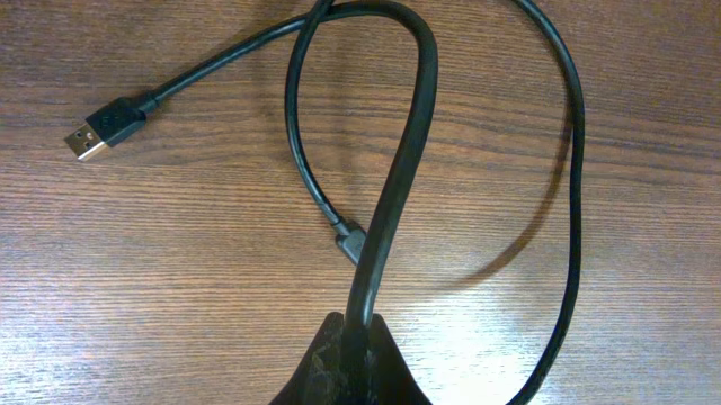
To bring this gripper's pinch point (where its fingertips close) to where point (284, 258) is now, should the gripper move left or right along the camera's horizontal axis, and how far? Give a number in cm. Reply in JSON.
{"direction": "left", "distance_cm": 3.9}

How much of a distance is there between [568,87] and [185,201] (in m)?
0.215

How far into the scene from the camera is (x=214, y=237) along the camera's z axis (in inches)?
7.28

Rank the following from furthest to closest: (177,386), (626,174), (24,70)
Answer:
(626,174) > (177,386) > (24,70)

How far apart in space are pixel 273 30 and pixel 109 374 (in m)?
0.191

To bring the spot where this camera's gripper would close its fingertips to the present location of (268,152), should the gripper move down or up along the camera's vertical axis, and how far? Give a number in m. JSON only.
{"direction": "up", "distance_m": 0.059}

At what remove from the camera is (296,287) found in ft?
0.639

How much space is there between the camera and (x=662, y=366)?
24.1cm

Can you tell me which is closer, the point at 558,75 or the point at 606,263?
the point at 558,75

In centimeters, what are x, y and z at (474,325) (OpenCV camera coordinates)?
(6.7, 7.2, 21.5)

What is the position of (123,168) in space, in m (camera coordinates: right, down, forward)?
(-0.114, -0.017, 0.174)

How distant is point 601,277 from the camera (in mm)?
224

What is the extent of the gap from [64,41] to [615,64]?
283 mm

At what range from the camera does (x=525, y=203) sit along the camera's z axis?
210 mm

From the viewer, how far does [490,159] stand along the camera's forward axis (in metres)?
0.203

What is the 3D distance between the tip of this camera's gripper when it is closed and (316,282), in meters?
0.104

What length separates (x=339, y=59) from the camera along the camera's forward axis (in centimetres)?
18.4

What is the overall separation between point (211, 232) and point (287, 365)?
84 millimetres

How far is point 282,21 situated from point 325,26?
2.1cm

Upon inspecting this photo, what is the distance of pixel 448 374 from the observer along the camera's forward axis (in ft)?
0.709

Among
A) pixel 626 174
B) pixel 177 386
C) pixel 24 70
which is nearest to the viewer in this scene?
pixel 24 70

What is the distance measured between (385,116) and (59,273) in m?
0.179

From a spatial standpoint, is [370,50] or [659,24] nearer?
[370,50]

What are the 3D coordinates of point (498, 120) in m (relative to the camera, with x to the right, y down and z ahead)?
(0.075, -0.045, 0.201)

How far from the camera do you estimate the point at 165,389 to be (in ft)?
0.625

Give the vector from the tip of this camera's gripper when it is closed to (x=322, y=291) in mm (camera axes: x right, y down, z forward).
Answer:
(-20, 14, 102)
